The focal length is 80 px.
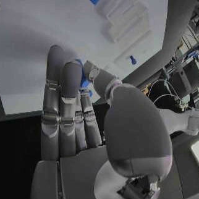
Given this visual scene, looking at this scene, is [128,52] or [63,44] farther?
[128,52]

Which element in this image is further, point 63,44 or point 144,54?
point 144,54

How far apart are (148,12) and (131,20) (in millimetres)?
40

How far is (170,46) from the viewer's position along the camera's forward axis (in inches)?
10.39

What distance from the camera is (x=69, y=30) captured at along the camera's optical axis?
8.7cm

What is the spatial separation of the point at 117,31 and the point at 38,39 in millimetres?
118

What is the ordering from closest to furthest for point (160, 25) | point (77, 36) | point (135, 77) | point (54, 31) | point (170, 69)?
point (54, 31) → point (77, 36) → point (160, 25) → point (135, 77) → point (170, 69)

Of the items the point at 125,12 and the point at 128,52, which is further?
the point at 128,52

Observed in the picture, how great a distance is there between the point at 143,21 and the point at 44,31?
159mm

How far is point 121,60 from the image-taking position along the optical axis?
199 millimetres

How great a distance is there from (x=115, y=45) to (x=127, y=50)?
0.04 metres

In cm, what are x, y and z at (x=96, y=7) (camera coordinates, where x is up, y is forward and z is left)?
(8.9, 7.8, 0.4)

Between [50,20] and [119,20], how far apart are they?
9.5 centimetres

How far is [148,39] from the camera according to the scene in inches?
6.47

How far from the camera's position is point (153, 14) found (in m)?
0.10

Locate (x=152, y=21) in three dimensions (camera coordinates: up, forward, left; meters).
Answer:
(0.128, 0.121, -0.107)

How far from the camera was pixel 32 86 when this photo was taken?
125 mm

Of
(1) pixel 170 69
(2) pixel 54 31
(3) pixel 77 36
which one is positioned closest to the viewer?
(2) pixel 54 31

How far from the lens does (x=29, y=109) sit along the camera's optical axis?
17.3cm

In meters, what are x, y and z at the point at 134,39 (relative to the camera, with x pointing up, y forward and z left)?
(0.104, 0.152, -0.075)

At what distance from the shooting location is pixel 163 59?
0.38m

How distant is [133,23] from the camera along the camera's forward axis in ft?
0.38

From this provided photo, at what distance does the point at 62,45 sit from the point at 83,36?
0.03m
